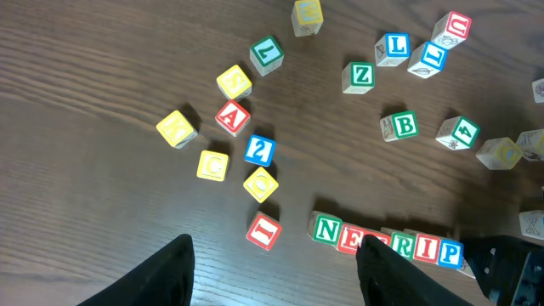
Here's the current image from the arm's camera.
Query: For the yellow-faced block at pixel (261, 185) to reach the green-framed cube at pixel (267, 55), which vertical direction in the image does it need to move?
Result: up
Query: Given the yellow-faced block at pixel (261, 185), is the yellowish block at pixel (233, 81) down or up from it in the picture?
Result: up
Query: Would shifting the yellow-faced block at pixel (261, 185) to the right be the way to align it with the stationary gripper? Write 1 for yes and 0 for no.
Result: 1
